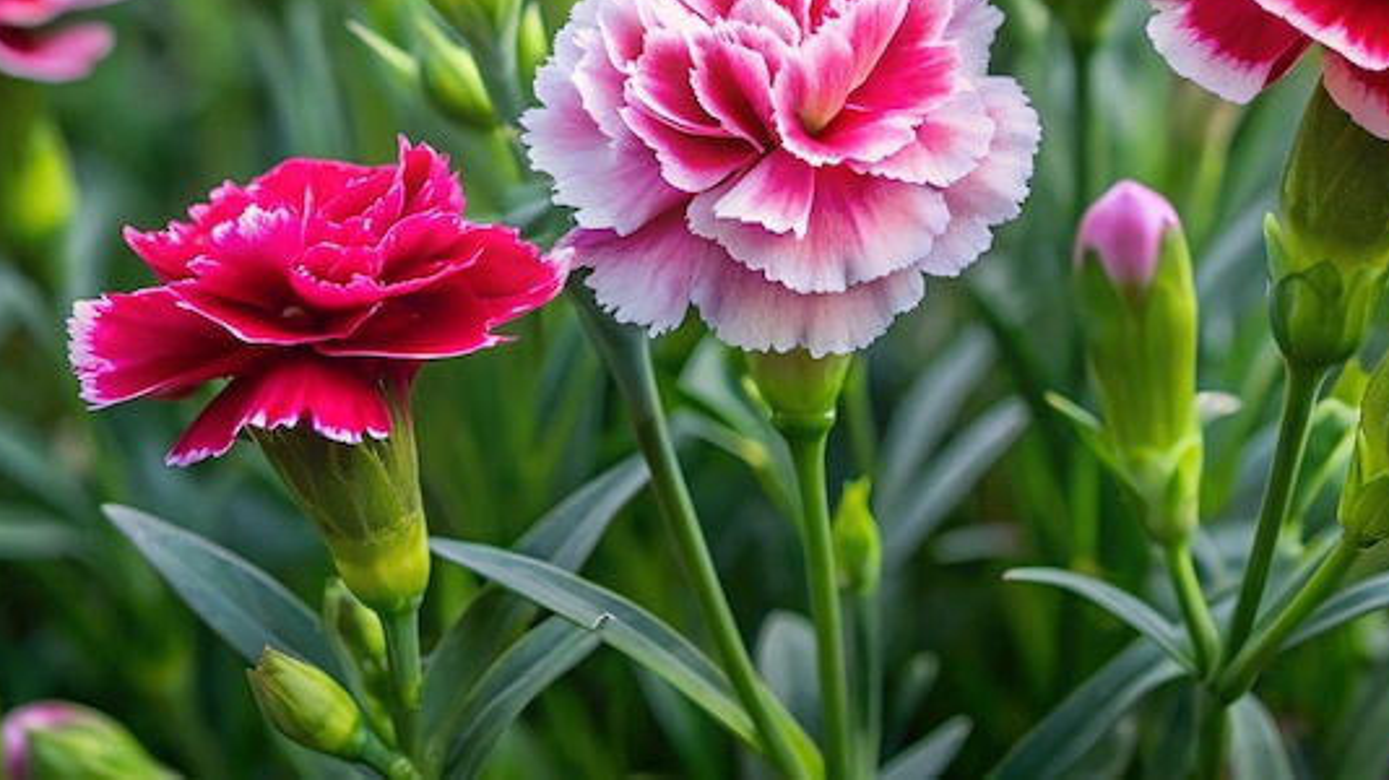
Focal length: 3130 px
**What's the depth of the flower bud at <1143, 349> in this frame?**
around 36.3 cm

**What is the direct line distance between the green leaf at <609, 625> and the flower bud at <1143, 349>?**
around 7.1 cm

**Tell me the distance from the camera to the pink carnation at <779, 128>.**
around 31.1 cm

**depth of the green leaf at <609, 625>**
around 34.0 cm

